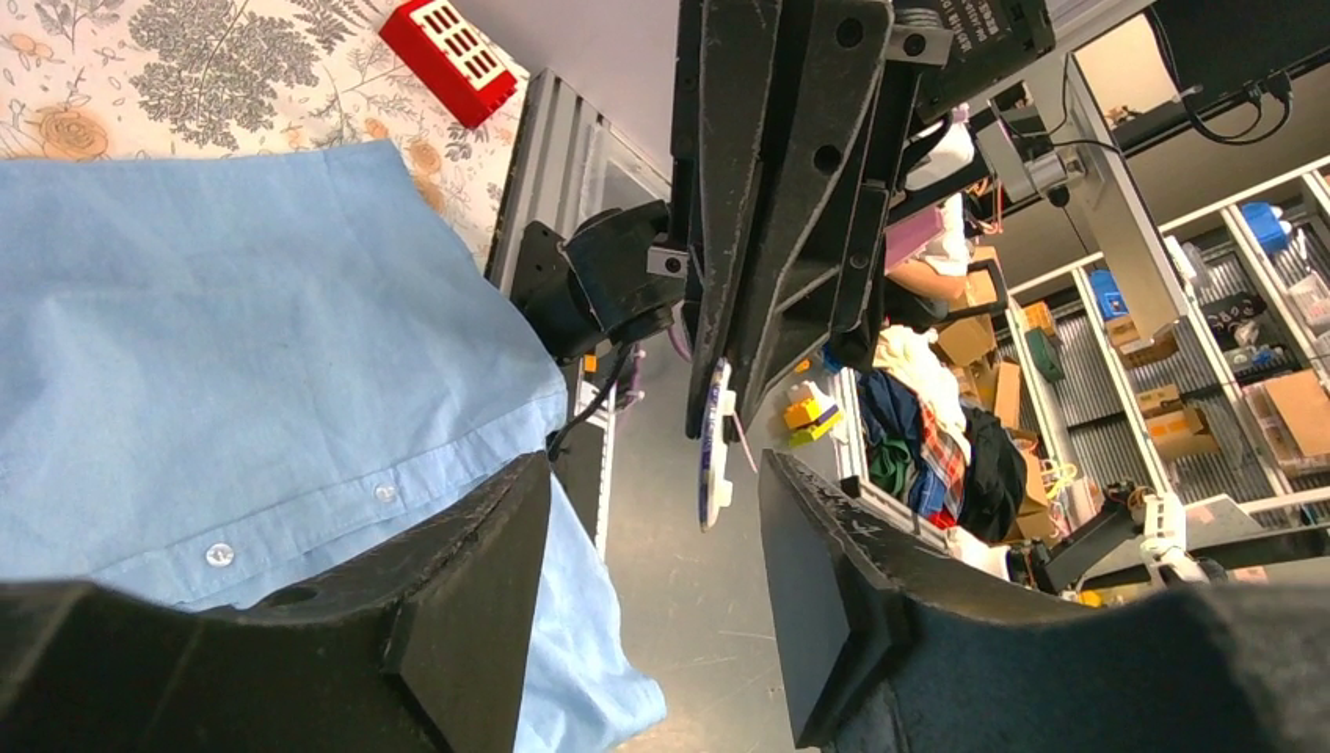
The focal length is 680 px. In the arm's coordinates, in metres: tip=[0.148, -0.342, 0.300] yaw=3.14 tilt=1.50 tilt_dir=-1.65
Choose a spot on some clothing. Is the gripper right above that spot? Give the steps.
Clothing: at (279, 377)
Where the gripper would land: (228, 659)
Gap right in the picture ≈ -0.024 m (as if seen from straight overhead; perspective puts the point's pixel right of the landing spot)
Gap up in the picture ≈ 0.145 m
Picture right, in the arm's axes = (cos(yaw), sin(yaw)) = (cos(3.14), sin(3.14)) = (-1.000, 0.002)
Picture up, in the arm's axes = (-sin(yaw), cos(yaw)) = (-0.002, -1.000)
Move = gap right · picture right + gap up · picture up = -0.024 · (-1.000, 0.002) + 0.145 · (-0.002, -1.000) = (0.024, -0.145) m
Target = tip + move = (0.148, -0.342) + (0.024, -0.145) = (0.172, -0.487) m
Length of the move = √(0.024² + (-0.145)²) = 0.147 m
Lined up (within 0.02 m)? 0.147 ≥ 0.02, so no
